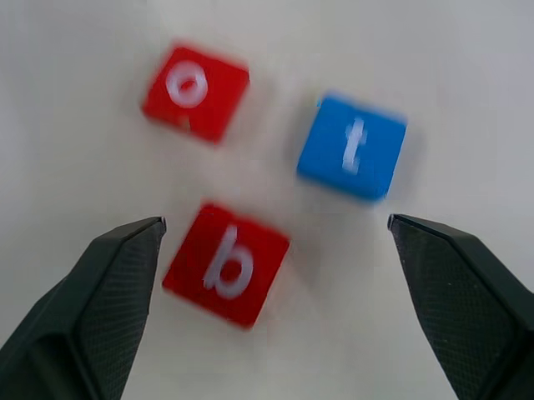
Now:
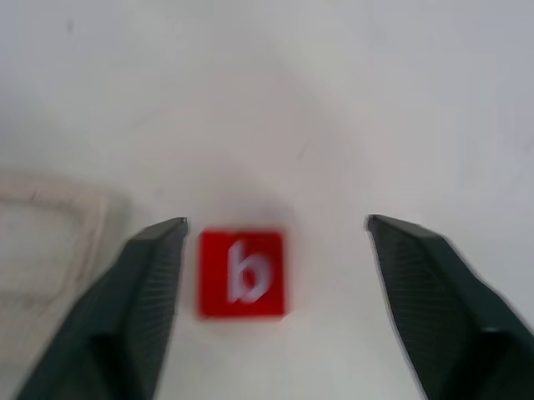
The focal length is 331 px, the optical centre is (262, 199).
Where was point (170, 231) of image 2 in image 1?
on the gripper
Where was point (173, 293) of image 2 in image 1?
on the gripper
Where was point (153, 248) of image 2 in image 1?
on the gripper
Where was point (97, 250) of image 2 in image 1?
out of view
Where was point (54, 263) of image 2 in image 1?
out of view
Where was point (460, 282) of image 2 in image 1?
on the gripper
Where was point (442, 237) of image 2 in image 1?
on the gripper
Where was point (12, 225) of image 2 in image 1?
out of view
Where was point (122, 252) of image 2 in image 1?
on the gripper
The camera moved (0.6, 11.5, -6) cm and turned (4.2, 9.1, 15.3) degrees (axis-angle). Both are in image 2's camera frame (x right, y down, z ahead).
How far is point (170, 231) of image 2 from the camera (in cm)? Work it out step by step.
Match in image 1: it moves with the camera, so can't triangulate
Depth ≈ 8.4 cm
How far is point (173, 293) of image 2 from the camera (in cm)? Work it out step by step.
Match in image 1: it moves with the camera, so can't triangulate
Depth ≈ 8.1 cm
